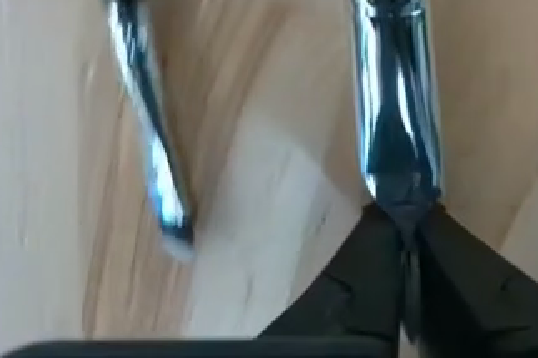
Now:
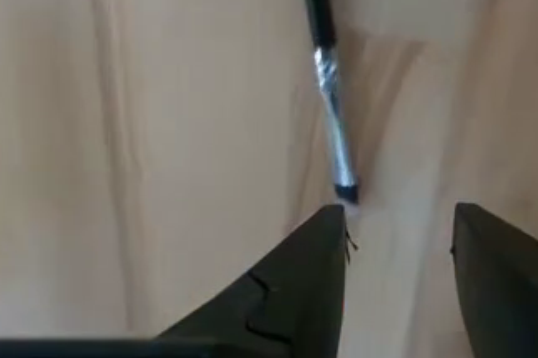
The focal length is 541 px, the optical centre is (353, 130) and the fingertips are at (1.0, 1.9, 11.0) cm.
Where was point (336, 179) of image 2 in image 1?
[157, 213]
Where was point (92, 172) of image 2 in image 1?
out of view
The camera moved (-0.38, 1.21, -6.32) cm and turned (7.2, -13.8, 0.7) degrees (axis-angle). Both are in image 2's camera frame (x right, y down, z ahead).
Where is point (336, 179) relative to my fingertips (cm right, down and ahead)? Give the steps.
Match in image 1: (157, 213)
Lens distortion: small
With the camera's turn undone = (157, 213) rotated by (-7.2, 13.8, -0.7) degrees = (293, 280)
Shift in y = 280 − 179 = 101 px
Pixels from centre = 280 − 130 = 150 px
Depth = (focal length × move down − pixels from centre × move ahead) ÷ shift = (541 × 1.21 − 150 × (-6.32)) ÷ 101 = (654.61 − (-948)) ÷ 101 = 1602.61 ÷ 101 = 15.9 cm
Right of the camera = (x − centre x) × depth ÷ focal length = (336 − 353) × 15.9 ÷ 541 = -0.5 cm
Down from the camera = (y − centre y) × depth ÷ focal length = (179 − 130) × 15.9 ÷ 541 = 1.4 cm
From the fingertips = (right, down, depth) − fingertips = (-0.5, 1.4, 15.9) − (1.0, 1.9, 11.0) = (-1.5, -0.5, 4.9) cm
Would closing now pinch that exact spot? no
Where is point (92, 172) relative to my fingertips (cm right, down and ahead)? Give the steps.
Match in image 1: out of view, so can't triangulate
Depth ≈ 17.1 cm
Right of the camera = (x − centre x) × depth ÷ focal length = (92 − 353) × 17.1 ÷ 541 = -8.2 cm
Down from the camera = (y − centre y) × depth ÷ focal length = (172 − 130) × 17.1 ÷ 541 = 1.3 cm
From the fingertips = (right, down, depth) − fingertips = (-8.2, 1.3, 17.1) − (1.0, 1.9, 11.0) = (-9.2, -0.6, 6.1) cm
Would closing now pinch that exact spot? no
